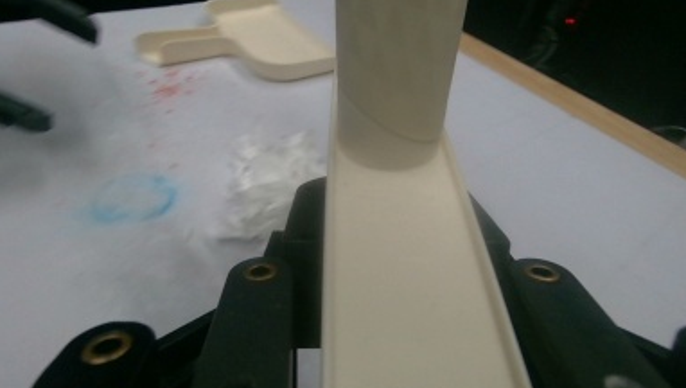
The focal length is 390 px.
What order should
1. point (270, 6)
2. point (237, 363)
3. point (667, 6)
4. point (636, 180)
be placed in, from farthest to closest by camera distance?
point (667, 6), point (270, 6), point (636, 180), point (237, 363)

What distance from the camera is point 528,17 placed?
62.16 inches

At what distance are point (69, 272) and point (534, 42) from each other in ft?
6.27

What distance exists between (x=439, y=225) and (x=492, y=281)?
0.02 meters

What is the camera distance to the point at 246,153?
0.960 ft

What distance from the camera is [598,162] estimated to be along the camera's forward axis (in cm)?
33.8

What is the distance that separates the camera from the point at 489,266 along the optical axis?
7.3 cm

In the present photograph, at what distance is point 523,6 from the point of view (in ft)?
5.00

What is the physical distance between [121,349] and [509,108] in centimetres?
39.9

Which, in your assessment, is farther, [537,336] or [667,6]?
[667,6]

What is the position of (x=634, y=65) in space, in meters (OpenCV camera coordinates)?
(1.117, -0.492, 1.476)

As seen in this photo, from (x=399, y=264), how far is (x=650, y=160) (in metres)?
0.39

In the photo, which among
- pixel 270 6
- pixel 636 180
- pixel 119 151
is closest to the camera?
pixel 119 151

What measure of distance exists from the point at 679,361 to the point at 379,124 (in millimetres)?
69

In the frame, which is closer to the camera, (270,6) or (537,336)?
(537,336)

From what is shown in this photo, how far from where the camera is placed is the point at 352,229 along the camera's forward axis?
8.1 centimetres

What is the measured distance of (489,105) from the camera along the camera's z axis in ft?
1.27

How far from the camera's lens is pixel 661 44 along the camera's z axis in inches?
55.16

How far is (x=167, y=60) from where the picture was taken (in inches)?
14.38

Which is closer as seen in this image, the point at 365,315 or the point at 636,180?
the point at 365,315

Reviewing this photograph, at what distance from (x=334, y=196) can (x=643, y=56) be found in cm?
184.5

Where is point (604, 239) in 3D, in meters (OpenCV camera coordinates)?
(0.184, 0.032, 0.271)

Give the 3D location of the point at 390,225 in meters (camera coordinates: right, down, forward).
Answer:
(0.010, 0.007, 0.082)
